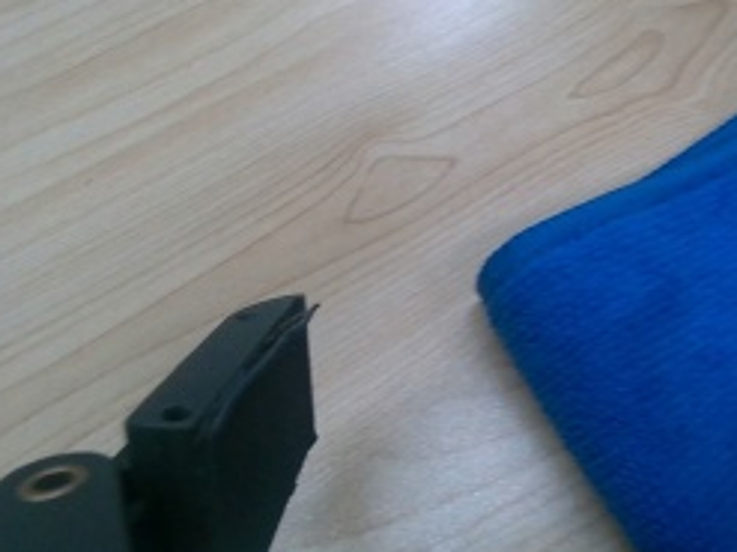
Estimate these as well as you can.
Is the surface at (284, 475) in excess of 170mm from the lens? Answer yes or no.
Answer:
No.
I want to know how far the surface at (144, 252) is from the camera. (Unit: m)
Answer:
0.159m.
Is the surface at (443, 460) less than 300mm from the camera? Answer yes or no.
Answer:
Yes.
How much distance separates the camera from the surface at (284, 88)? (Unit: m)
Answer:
0.180m.
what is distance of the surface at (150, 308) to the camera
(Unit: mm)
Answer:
152mm.
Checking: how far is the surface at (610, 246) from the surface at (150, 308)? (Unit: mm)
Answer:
101mm.
